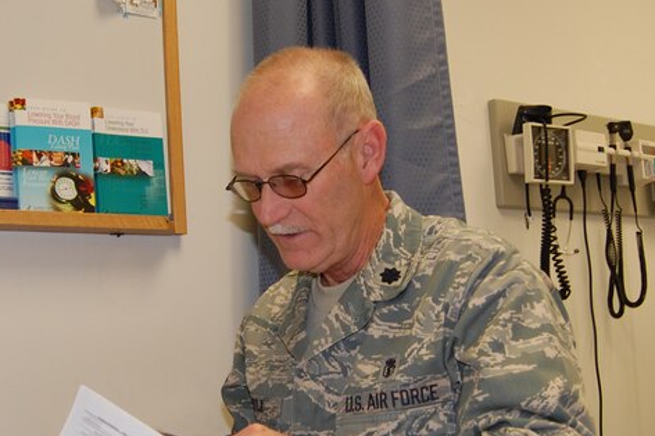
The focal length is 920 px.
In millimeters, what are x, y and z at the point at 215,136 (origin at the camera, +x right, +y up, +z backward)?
(-249, 180, -2047)

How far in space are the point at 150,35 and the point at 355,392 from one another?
3.11 feet

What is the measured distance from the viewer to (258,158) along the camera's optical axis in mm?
1463

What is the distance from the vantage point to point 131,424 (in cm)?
103

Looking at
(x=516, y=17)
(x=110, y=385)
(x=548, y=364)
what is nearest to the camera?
(x=548, y=364)

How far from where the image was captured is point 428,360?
4.39 ft

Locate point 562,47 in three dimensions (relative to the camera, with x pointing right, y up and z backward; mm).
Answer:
(733, 530, -2989)

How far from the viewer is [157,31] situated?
1960mm

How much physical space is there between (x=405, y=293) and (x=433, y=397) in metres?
0.17

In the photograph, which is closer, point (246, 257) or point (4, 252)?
point (4, 252)

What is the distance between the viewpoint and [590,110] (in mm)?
3055

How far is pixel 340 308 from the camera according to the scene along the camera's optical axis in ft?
4.85

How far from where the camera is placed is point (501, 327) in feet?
4.04

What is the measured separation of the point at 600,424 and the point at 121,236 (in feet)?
5.51

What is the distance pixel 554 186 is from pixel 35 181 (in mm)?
1634

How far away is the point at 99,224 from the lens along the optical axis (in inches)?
69.6

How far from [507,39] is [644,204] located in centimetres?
80

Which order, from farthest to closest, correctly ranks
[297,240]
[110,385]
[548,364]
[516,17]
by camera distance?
[516,17] > [110,385] > [297,240] > [548,364]

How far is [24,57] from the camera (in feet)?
5.82

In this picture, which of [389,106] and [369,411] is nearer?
[369,411]

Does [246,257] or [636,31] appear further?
[636,31]

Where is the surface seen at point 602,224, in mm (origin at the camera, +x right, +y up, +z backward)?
(875, -23, -3019)

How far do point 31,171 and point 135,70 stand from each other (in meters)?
0.34
